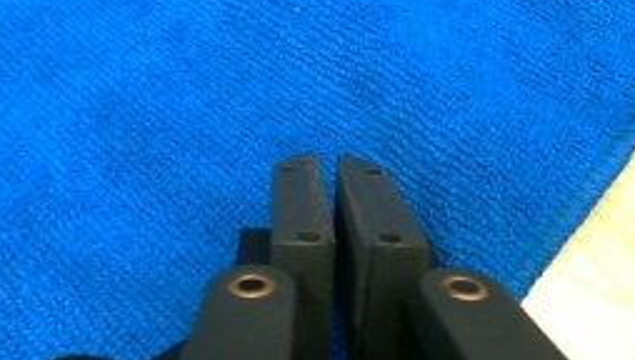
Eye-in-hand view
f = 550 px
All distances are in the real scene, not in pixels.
Measure the straight-line distance from the spot at (463, 6) to the spot at (238, 111). Tell me briefly. -> That's roughly 6.7 cm.
How far away does the spot at (463, 6) sit from the point where this was shot? Tell me briefly. -> About 14.7 cm from the camera.
How far into the scene is the spot at (551, 158), counting from the camera? Tell me briefly. -> The spot at (551, 158) sits about 12.8 cm away.
What's the camera depth reading for the spot at (261, 96)? Tell me briefly. -> 13.2 cm, roughly.
The spot at (238, 111) nearer to the lens than the spot at (471, 168)? Answer yes or no. -> no
What is the distance between the camera and the spot at (371, 133)? Tell me briefly. -> Close to 11.8 cm.
If I'm looking through this camera, how far away is the spot at (181, 196)? Tell me briefly. -> 11.9 cm.
